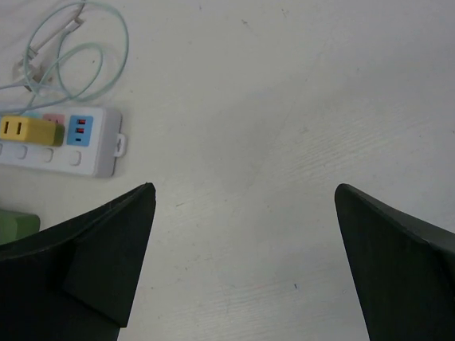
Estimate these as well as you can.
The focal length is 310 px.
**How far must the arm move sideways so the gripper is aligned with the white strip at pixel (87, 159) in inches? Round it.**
7 to the left

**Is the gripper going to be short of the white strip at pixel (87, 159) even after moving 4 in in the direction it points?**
Yes

